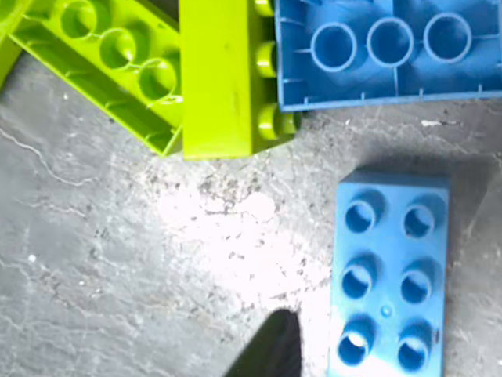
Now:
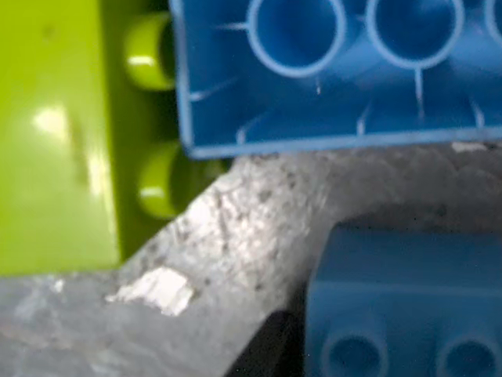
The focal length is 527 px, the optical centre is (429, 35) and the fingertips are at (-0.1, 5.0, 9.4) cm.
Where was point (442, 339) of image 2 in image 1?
[403, 209]
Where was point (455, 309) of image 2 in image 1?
[412, 197]
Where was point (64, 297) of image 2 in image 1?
[205, 210]
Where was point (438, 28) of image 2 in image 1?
[403, 48]
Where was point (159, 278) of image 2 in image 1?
[257, 199]
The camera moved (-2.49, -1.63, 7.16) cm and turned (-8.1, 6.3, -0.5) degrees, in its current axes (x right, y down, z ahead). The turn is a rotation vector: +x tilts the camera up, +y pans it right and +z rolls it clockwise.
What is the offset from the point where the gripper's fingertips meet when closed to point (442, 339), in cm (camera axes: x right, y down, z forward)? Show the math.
In image 1: (403, 209)
Lens distortion: small
With the camera's turn undone = (403, 209) rotated by (8.1, -6.3, 0.5) degrees = (345, 131)
Disparity in y = 131 − 339 = -208 px
Pixels from centre = 131 − 35 = 96 px
Depth = (focal length × move down − pixels from centre × move ahead) / disparity = (527 × (-1.63) − 96 × 7.16) / (-208) = (-859.01 − 687.36) / (-208) = -1546.37 / (-208) = 7.4 cm
Right of the camera ≈ 0.2 cm
Down from the camera ≈ 4.0 cm
Offset = (right, down, depth) − fingertips = (0.2, 4.0, 7.4) − (-0.1, 5.0, 9.4) = (0.3, -1.0, -2.0) cm
Between the fingers? maybe
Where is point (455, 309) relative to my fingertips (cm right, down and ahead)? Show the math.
In image 1: (412, 197)
Lens distortion: small
With the camera's turn undone = (412, 197) rotated by (8.1, -6.3, 0.5) degrees = (354, 119)
Disparity in y = 119 − 309 = -190 px
Pixels from centre = 119 − 35 = 84 px
Depth = (focal length × move down − pixels from centre × move ahead) / disparity = (527 × (-1.63) − 84 × 7.16) / (-190) = (-859.01 − 601.44) / (-190) = -1460.45 / (-190) = 7.7 cm
Right of the camera ≈ 0.4 cm
Down from the camera ≈ 3.8 cm
Offset = (right, down, depth) − fingertips = (0.4, 3.8, 7.7) − (-0.1, 5.0, 9.4) = (0.5, -1.2, -1.7) cm
Between the fingers? no
